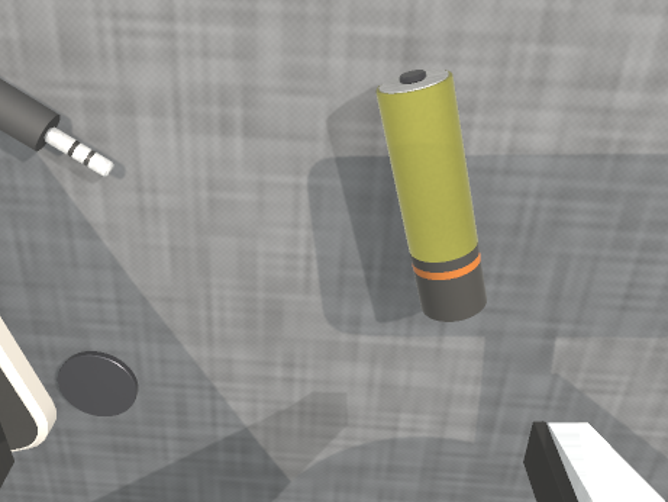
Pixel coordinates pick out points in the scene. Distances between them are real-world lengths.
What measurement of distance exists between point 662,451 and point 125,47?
0.537ft

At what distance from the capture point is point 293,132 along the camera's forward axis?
12.6 cm

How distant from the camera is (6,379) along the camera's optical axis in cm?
15.0

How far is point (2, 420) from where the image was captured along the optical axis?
0.16 metres

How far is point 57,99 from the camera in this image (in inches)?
4.91

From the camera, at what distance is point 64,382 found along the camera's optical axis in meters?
0.16

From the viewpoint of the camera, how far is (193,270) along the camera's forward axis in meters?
0.14

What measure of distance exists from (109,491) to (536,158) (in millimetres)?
149

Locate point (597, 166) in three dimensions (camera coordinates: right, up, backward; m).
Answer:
(0.054, 0.017, -0.128)

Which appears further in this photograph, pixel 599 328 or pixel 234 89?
pixel 599 328

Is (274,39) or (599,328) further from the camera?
(599,328)

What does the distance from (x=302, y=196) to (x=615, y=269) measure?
72 millimetres

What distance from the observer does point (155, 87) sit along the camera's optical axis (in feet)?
0.40

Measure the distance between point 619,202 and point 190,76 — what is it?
0.304ft

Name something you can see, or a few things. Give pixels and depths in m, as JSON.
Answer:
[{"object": "coin", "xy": [97, 383], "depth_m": 0.157}, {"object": "battery", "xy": [433, 192], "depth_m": 0.116}]

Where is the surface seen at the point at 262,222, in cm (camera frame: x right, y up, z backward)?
(-1.6, 0.6, -13.6)

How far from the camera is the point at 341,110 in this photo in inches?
4.88
